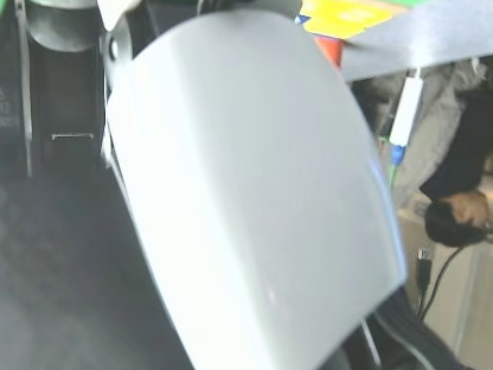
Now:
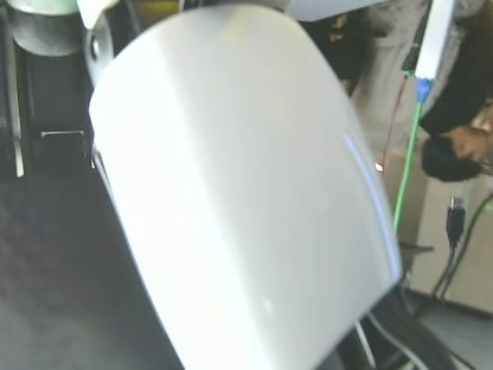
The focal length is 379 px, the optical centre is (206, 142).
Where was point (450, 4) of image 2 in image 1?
[422, 84]
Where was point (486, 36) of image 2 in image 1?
[485, 108]
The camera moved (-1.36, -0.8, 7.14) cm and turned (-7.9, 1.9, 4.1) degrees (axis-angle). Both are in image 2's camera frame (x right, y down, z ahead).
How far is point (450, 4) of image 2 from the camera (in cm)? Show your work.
Same point in image 1: (422, 84)
Lens distortion: too large to triangulate
Depth by eye ≈ 39.2 cm
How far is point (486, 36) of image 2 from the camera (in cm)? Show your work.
Same point in image 1: (485, 108)
Lens distortion: too large to triangulate
Depth by eye ≈ 127.5 cm
